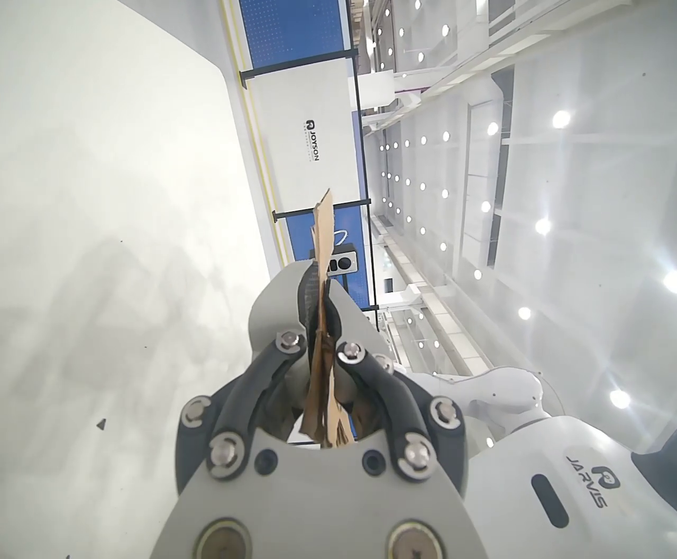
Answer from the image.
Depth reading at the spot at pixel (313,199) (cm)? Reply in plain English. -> In this image, the depth of the spot at pixel (313,199) is roughly 296 centimetres.
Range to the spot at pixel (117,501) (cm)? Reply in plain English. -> The spot at pixel (117,501) appears at a camera distance of 18 centimetres.
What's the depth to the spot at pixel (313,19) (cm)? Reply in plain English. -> The estimated depth of the spot at pixel (313,19) from the camera is 220 centimetres.
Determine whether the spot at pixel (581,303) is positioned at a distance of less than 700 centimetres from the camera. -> Yes
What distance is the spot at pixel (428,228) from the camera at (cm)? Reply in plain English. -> In camera coordinates, the spot at pixel (428,228) has a depth of 696 centimetres.
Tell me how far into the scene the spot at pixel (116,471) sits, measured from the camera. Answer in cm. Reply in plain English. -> The depth at the spot at pixel (116,471) is 18 centimetres.
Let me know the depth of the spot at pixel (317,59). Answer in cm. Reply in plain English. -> The distance from the camera to the spot at pixel (317,59) is 234 centimetres.
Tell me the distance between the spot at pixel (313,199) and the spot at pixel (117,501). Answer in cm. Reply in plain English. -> Measured in 3D, the distance from the spot at pixel (313,199) to the spot at pixel (117,501) is 301 centimetres.
